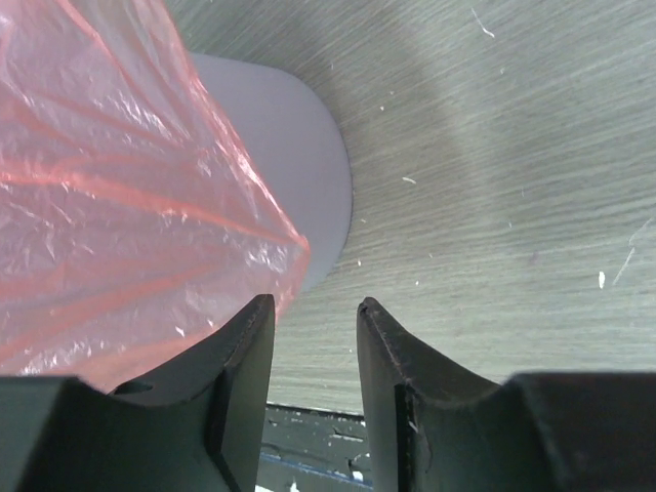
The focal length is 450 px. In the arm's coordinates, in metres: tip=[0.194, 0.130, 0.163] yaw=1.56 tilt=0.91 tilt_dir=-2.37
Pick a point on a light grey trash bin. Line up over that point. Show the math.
Light grey trash bin: pixel (280, 117)
Where the gripper would land: (493, 227)
Error right in the picture ≈ -0.127 m
Error up in the picture ≈ 0.063 m
Picture right, in the arm's axes = (cos(yaw), sin(yaw)) = (cos(1.56), sin(1.56)) = (0.011, 1.000)
Picture up, in the arm's axes = (-sin(yaw), cos(yaw)) = (-1.000, 0.011)
Move = error right * picture right + error up * picture up = -0.127 * (0.011, 1.000) + 0.063 * (-1.000, 0.011) = (-0.064, -0.126) m
Goal = tip + move = (0.194, 0.130) + (-0.064, -0.126) = (0.130, 0.004) m
Distance to move = sqrt((-0.064)^2 + (-0.126)^2) = 0.141 m
Lined up before moving (within 0.02 m)? 0.141 >= 0.02, so no
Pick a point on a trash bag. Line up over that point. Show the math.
Trash bag: pixel (92, 230)
Where the gripper would land: (493, 227)
Error right in the picture ≈ -0.071 m
Error up in the picture ≈ 0.022 m
Picture right, in the arm's axes = (cos(yaw), sin(yaw)) = (cos(1.56), sin(1.56)) = (0.011, 1.000)
Picture up, in the arm's axes = (-sin(yaw), cos(yaw)) = (-1.000, 0.011)
Move = error right * picture right + error up * picture up = -0.071 * (0.011, 1.000) + 0.022 * (-1.000, 0.011) = (-0.023, -0.071) m
Goal = tip + move = (0.194, 0.130) + (-0.023, -0.071) = (0.171, 0.059) m
Distance to move = sqrt((-0.023)^2 + (-0.071)^2) = 0.075 m
Lined up before moving (within 0.02 m)? 0.075 >= 0.02, so no
